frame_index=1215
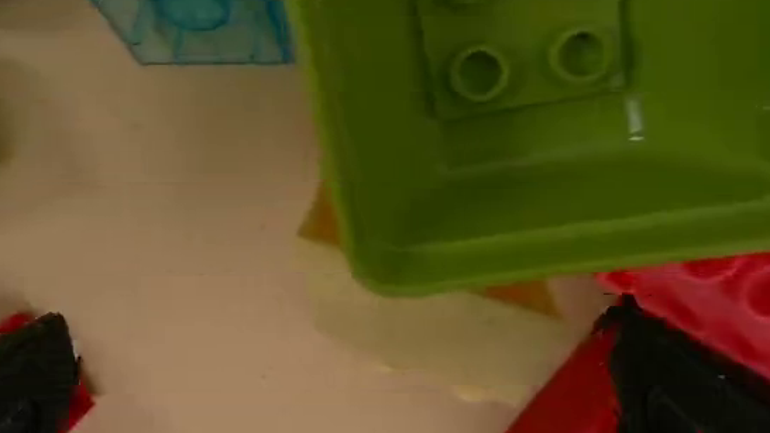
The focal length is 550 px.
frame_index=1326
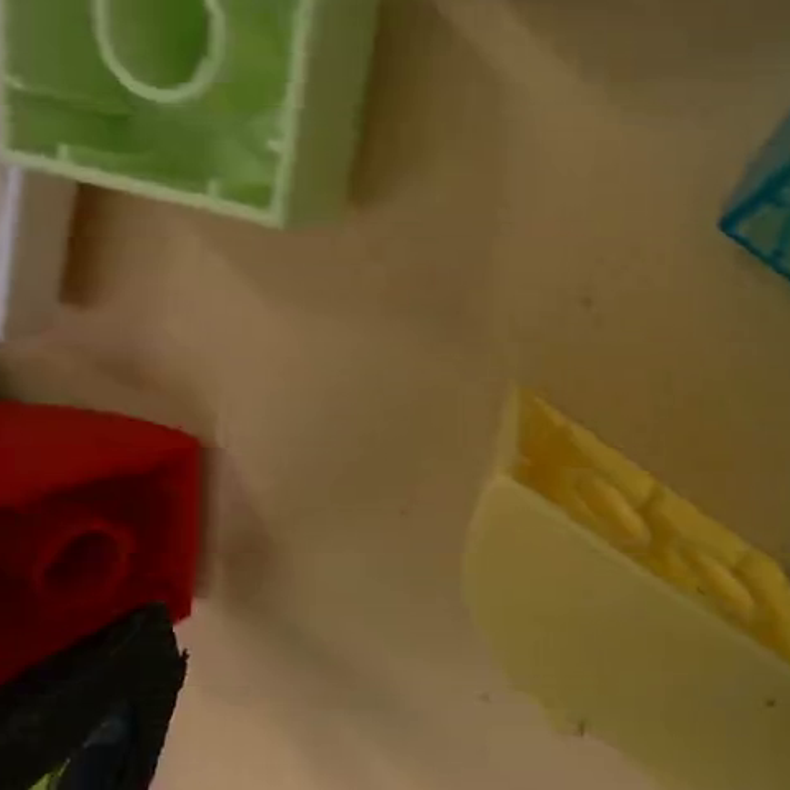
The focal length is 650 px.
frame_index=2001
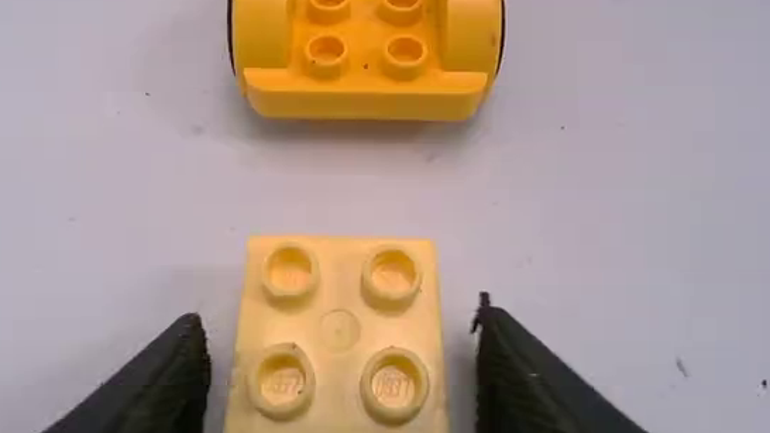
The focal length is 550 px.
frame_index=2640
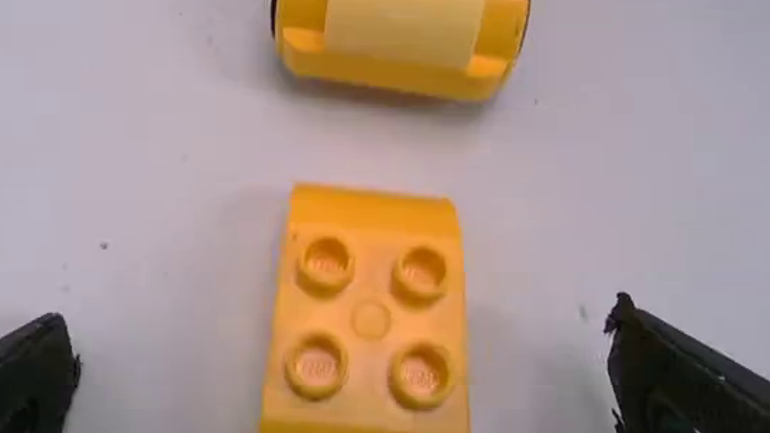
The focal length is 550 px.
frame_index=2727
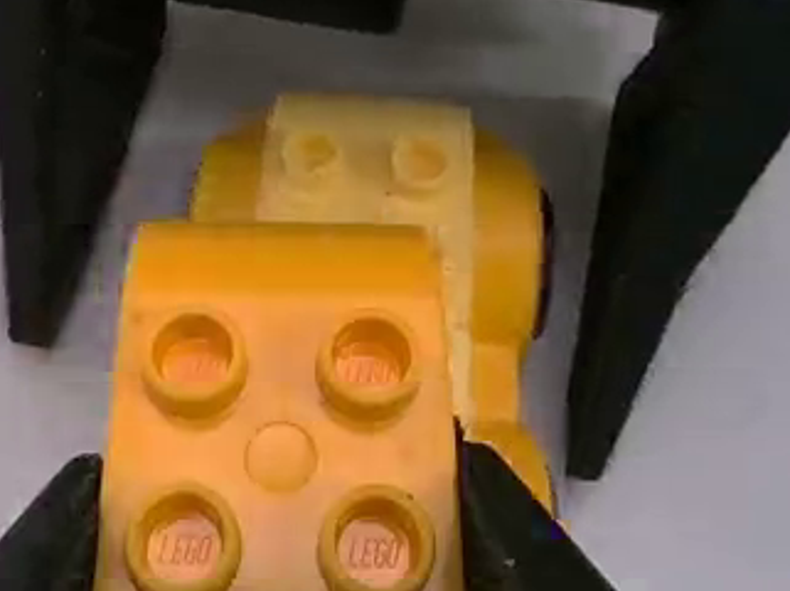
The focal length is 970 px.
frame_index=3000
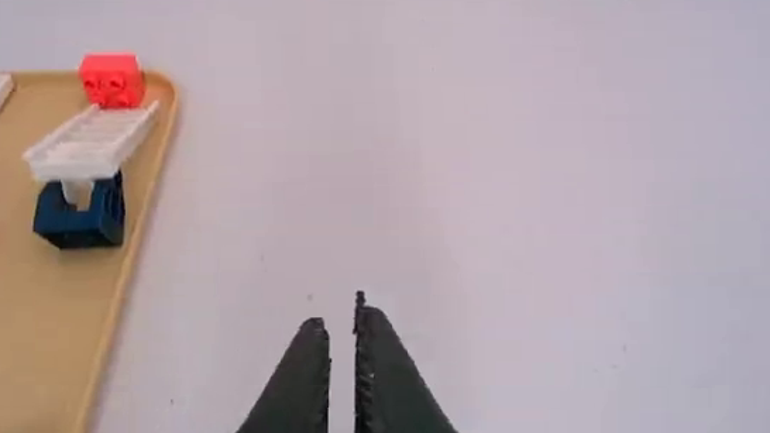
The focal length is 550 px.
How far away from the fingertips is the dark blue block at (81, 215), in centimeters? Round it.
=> 21
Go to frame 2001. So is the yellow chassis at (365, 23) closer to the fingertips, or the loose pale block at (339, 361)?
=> loose pale block
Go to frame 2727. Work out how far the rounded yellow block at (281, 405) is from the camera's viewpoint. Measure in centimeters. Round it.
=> 9
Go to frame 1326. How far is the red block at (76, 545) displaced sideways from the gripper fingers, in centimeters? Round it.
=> left by 6
